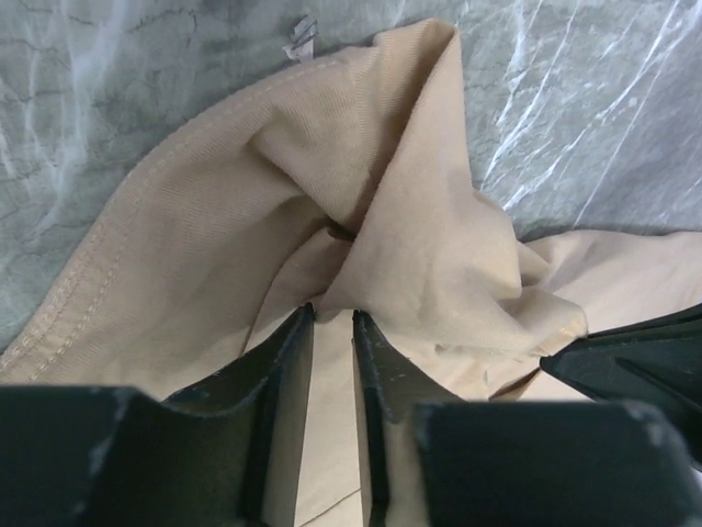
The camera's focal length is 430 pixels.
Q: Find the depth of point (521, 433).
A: 3.2 cm.
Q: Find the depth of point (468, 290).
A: 15.7 cm.
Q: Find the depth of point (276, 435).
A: 8.4 cm.
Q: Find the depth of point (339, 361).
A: 18.9 cm.
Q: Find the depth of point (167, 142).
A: 10.2 cm.
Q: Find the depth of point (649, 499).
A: 2.9 cm.
